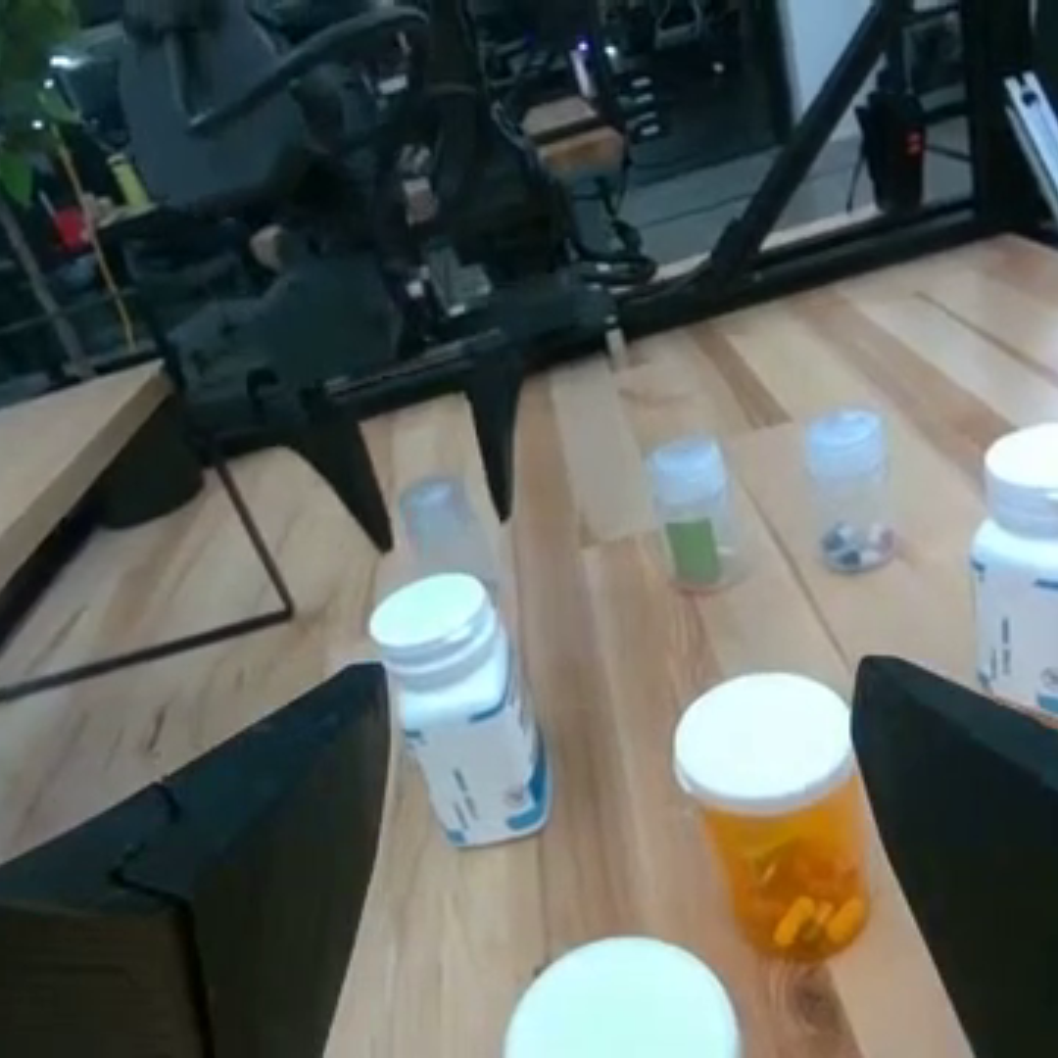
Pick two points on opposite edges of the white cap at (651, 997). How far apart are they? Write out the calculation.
True size: about 4.0 cm
Endpoints: (524, 997), (727, 997)
Apparent size = 727 - 524 = 203 px
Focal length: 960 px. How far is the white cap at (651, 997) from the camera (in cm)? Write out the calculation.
Distance from the camera = focal length * true size / apparent size = 960 * 4.0 / 203 = 18.9 cm
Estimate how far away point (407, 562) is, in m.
0.52
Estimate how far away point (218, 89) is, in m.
0.31
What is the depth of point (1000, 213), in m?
0.70
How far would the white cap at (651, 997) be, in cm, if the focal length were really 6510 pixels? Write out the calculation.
Distance from the camera = focal length * true size / apparent size = 6510 * 4.0 / 203 = 128.3 cm
